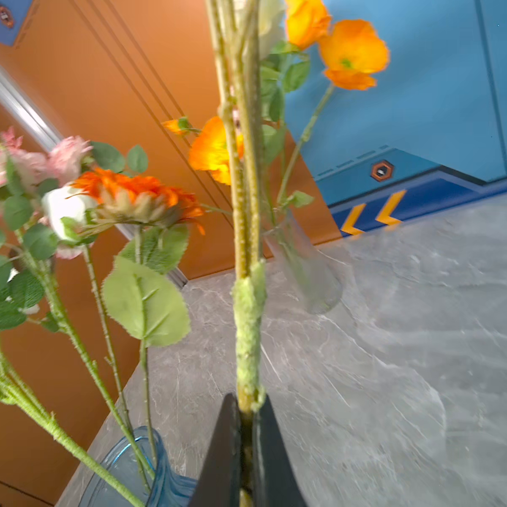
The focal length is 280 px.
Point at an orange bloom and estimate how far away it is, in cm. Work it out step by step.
Location: (353, 50)
Opposite edges: (333, 29), (374, 85)
Apparent size = √((374 − 333)² + (85 − 29)²) = 69 px
True size ≈ 5.6 cm
Distance from the camera = focal length × true size / apparent size = 280 × 5.6 / 69 = 22.7 cm
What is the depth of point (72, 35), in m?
0.62
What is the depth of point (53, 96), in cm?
73.8
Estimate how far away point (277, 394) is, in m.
0.48
